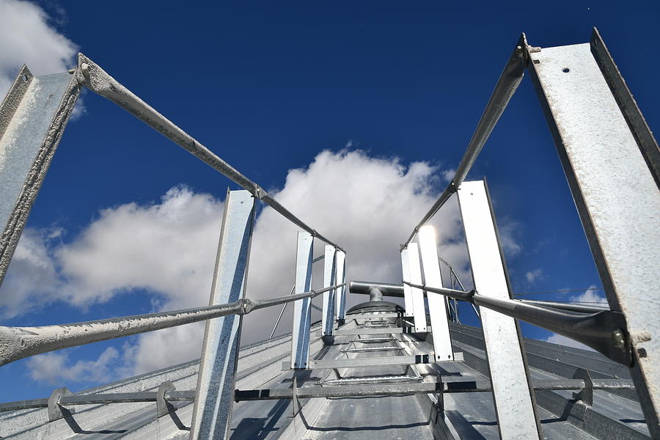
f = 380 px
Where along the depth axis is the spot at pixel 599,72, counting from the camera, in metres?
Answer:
Estimated at 0.822 m.
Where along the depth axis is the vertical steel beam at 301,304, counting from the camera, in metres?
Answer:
Estimated at 2.735 m.
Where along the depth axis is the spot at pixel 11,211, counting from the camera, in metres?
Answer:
Estimated at 0.671 m.
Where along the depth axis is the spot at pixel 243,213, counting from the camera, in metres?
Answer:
Estimated at 1.456 m.
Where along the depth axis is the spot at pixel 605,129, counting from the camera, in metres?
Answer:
Estimated at 0.779 m.
